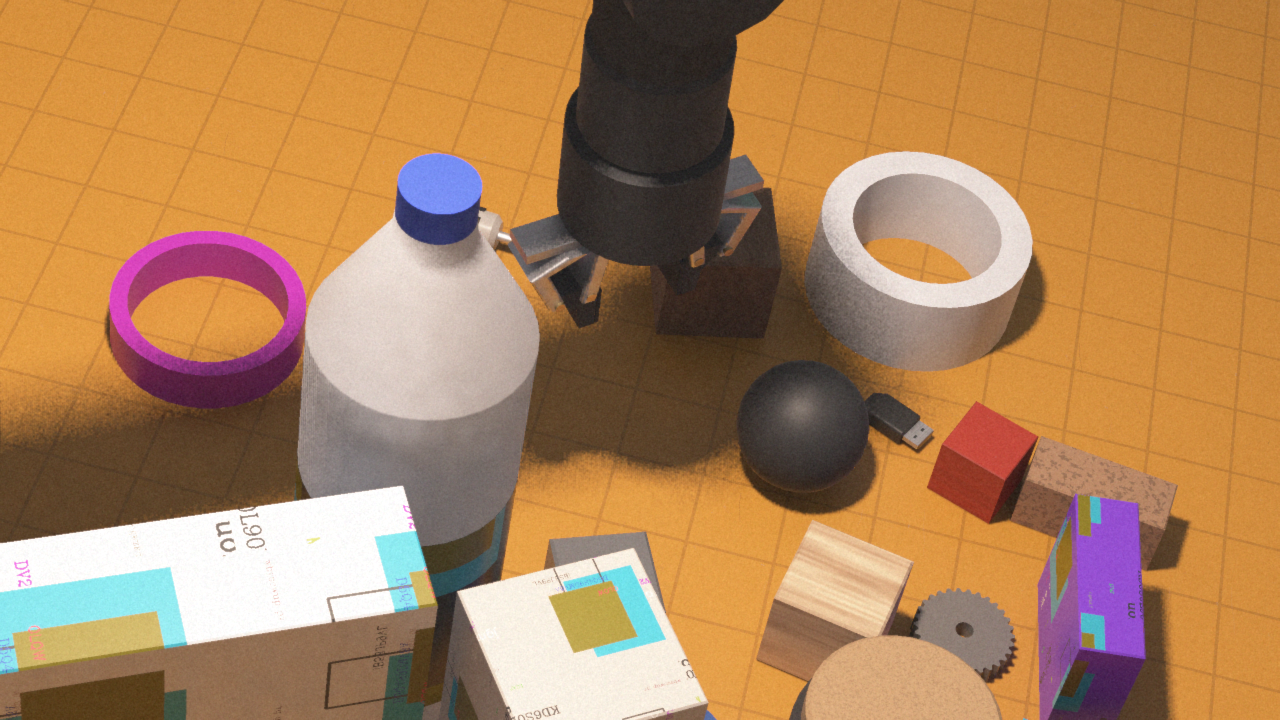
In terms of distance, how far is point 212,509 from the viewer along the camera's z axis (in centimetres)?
123.8

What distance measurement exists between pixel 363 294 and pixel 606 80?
152 mm

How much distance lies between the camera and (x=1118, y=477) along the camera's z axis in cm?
128.1

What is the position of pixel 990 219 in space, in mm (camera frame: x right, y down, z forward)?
(178, -71, 1370)

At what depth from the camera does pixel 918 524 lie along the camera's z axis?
128.9cm

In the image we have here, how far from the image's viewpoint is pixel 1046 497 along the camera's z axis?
127.7 cm

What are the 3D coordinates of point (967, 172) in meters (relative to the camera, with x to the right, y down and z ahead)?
(0.168, -0.096, 1.383)

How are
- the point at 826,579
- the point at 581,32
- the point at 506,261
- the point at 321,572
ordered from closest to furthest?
the point at 321,572 < the point at 826,579 < the point at 506,261 < the point at 581,32

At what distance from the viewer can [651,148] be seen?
42.92 inches

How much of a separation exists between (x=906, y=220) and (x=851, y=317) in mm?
86

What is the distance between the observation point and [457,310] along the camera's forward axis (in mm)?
977

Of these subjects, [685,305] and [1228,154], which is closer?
[685,305]

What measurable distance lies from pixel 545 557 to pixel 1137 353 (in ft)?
1.118

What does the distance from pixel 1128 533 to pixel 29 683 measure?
0.515 m

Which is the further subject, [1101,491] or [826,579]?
[1101,491]

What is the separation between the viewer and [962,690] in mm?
1102

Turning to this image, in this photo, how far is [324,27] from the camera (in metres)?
1.459
